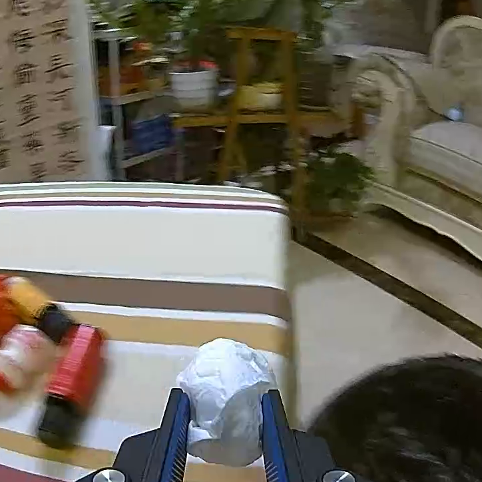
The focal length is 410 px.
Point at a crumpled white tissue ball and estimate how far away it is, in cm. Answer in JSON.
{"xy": [228, 399], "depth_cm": 11.1}
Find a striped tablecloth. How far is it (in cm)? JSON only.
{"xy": [90, 232], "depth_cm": 35.2}
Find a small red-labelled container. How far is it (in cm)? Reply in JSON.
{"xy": [22, 355], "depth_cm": 21.0}
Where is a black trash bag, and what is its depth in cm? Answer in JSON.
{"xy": [457, 457], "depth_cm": 33.7}
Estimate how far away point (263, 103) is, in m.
1.19
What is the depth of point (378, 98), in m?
1.38
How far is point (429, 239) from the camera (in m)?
1.56
